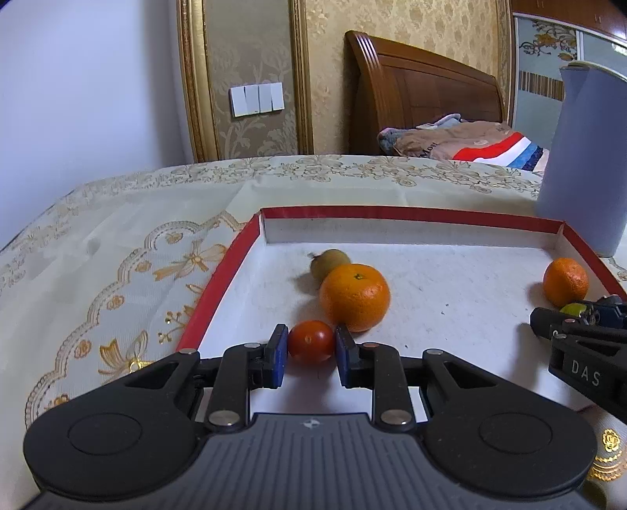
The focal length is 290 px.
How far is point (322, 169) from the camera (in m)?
0.447
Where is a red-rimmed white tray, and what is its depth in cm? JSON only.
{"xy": [408, 214], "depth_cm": 25.0}
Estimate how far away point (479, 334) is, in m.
0.172
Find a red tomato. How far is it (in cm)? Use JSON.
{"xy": [312, 340], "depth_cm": 13.8}
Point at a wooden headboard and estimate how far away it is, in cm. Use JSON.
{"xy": [423, 90], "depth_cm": 117.2}
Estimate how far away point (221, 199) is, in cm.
37.4
